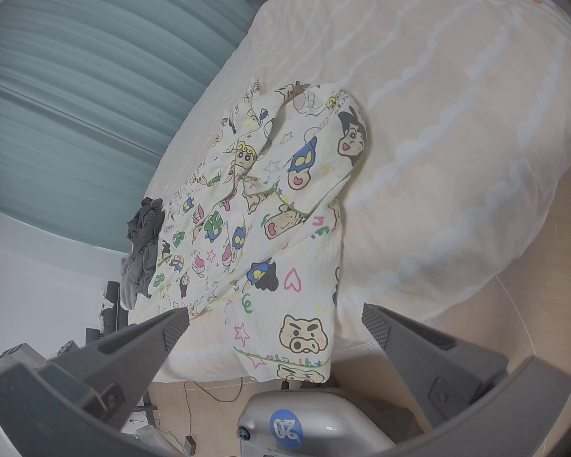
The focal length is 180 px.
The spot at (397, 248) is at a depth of 13.6 cm.
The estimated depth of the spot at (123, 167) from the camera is 132.6 cm.
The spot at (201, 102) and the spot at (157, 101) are 66.0 cm apart.
